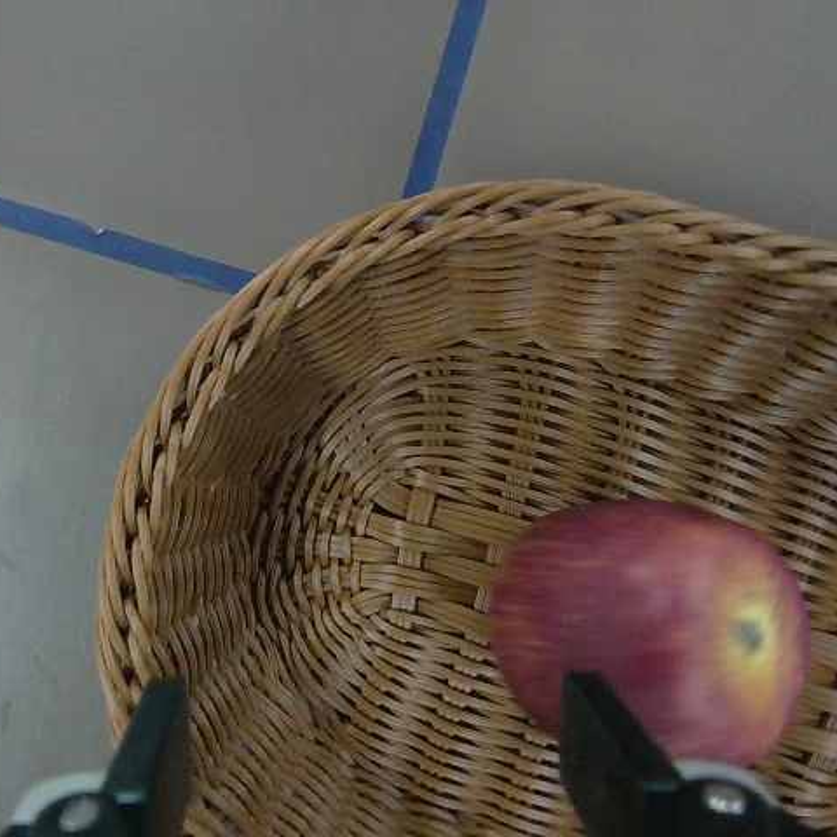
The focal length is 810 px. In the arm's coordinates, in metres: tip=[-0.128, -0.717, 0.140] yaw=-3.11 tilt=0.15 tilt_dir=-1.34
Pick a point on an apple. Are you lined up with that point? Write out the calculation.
Apple: pixel (654, 593)
Spot straight below the gripper: (359, 596)
Gap right in the picture: about 0.077 m
Gap up in the picture: about 0.011 m
Picture right, in the arm's axes = (cos(yaw), sin(yaw)) = (cos(-3.11), sin(-3.11)) = (-1.000, -0.032)
Picture up, in the arm's axes = (-sin(yaw), cos(yaw)) = (0.032, -1.000)
Move = gap right * picture right + gap up * picture up = 0.077 * (-1.000, -0.032) + 0.011 * (0.032, -1.000) = (-0.077, -0.013) m
Target = tip + move = (-0.128, -0.717) + (-0.077, -0.013) = (-0.205, -0.730) m
Distance to move = sqrt((-0.077)^2 + (-0.013)^2) = 0.078 m
Lined up (within 0.02 m)? 0.078 >= 0.02, so no
